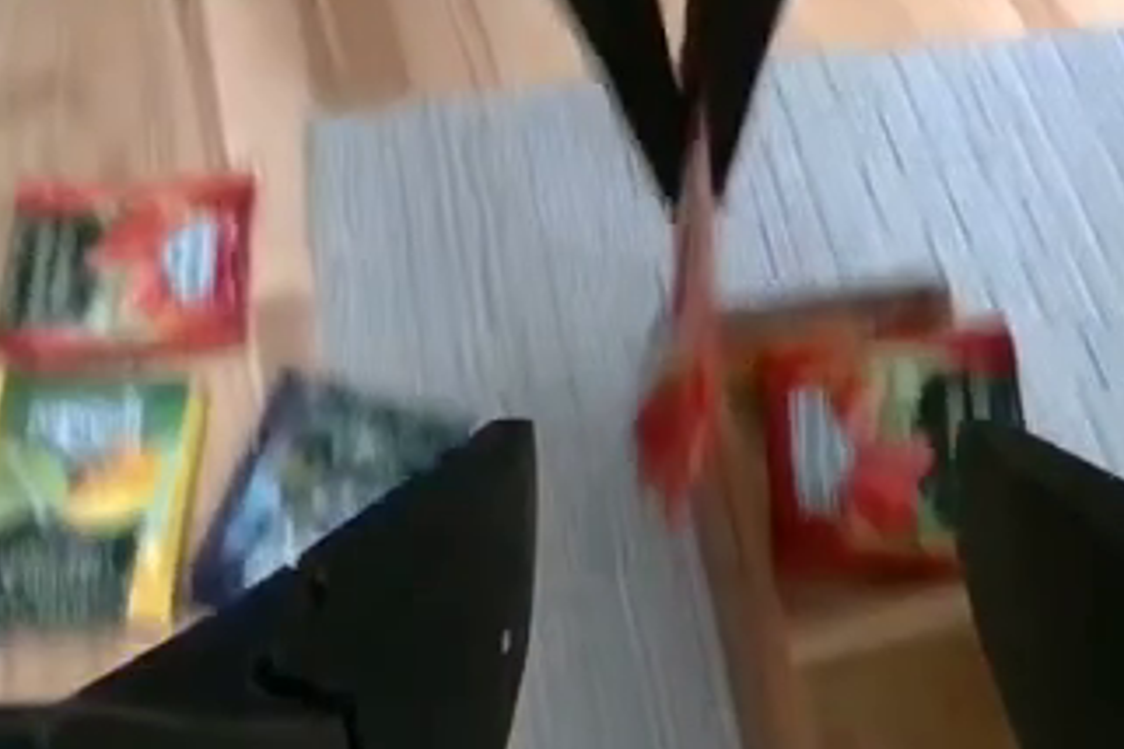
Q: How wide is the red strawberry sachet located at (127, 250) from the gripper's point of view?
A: ~0.075 m
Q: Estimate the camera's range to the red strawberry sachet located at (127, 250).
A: ~0.368 m
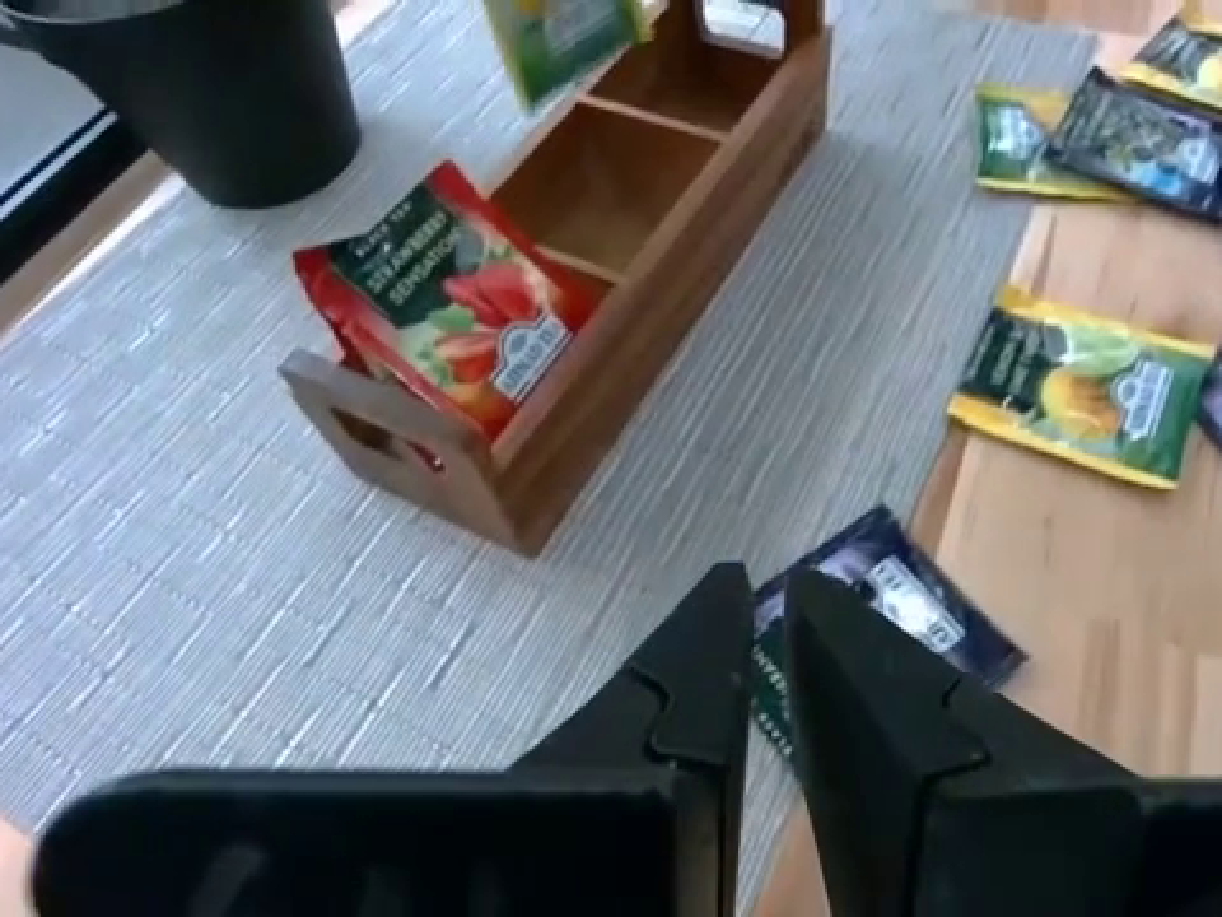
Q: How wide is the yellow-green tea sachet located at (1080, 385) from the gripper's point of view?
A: ~0.076 m
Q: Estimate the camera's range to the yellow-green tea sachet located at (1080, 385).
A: ~0.290 m
